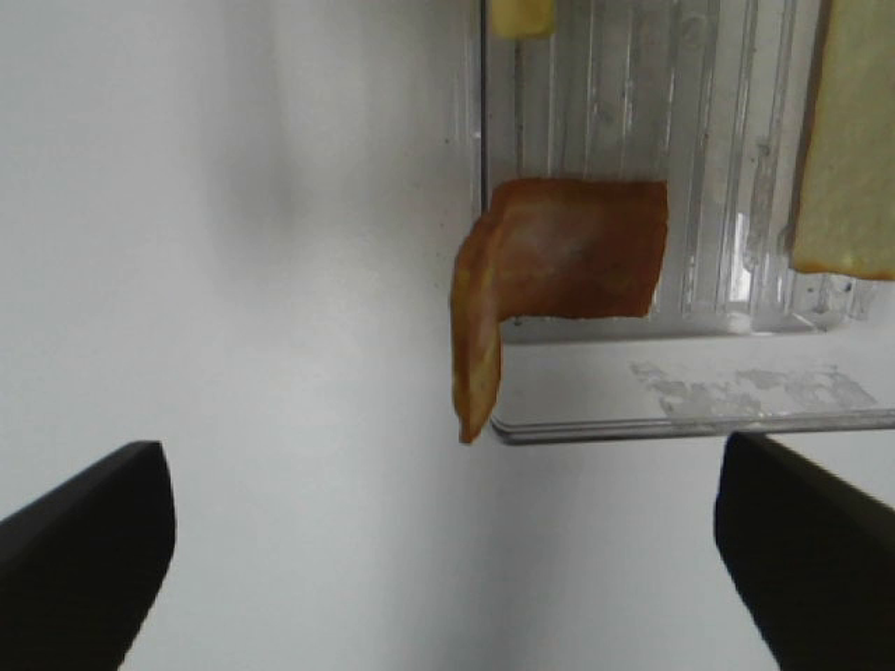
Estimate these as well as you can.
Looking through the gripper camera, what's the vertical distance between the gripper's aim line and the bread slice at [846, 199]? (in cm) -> 3.2 cm up.
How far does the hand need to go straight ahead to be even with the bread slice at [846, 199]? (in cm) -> 8.5 cm.
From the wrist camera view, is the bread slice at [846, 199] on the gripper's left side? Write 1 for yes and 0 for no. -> 0
